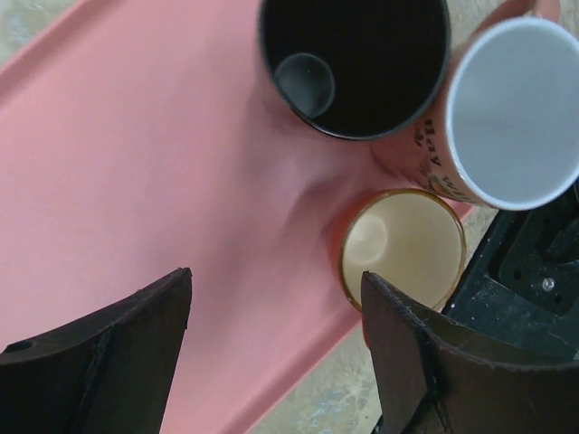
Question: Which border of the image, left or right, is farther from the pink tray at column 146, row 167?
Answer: Right

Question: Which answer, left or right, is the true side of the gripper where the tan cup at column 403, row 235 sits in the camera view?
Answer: Right

